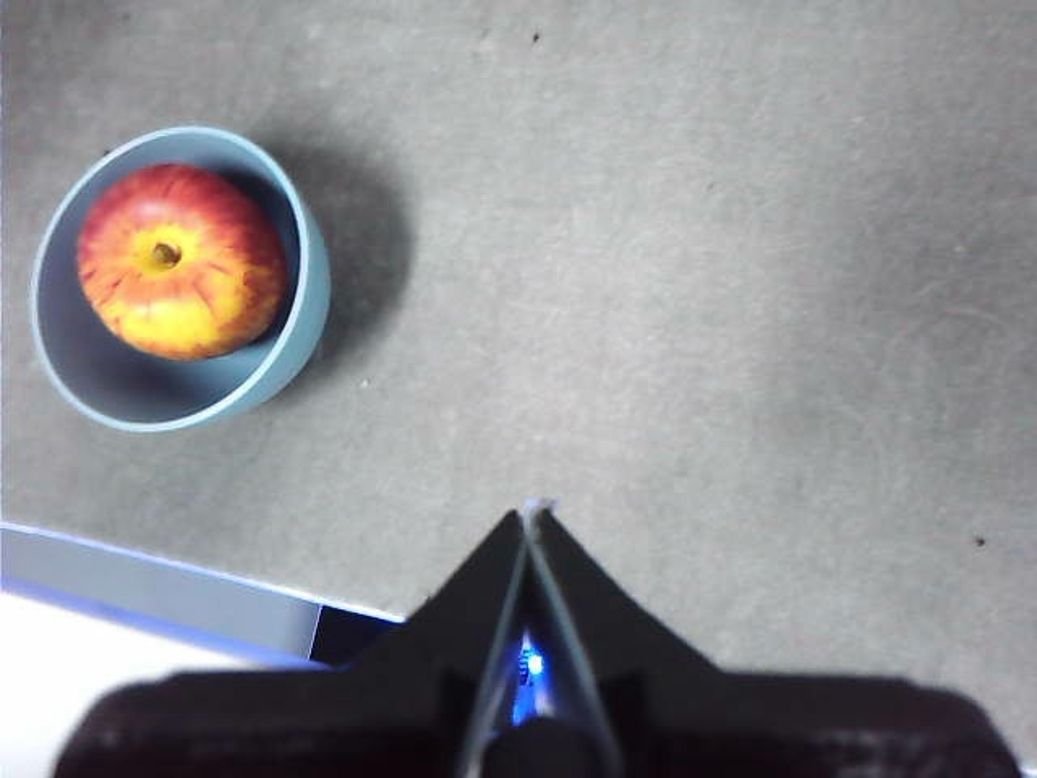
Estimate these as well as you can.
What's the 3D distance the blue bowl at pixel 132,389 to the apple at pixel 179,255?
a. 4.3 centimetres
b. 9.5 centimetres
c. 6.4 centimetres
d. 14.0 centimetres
c
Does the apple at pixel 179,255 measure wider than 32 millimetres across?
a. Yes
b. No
a
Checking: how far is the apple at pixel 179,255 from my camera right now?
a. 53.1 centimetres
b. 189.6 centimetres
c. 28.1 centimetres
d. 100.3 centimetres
c
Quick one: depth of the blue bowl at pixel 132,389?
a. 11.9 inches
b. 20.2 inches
a
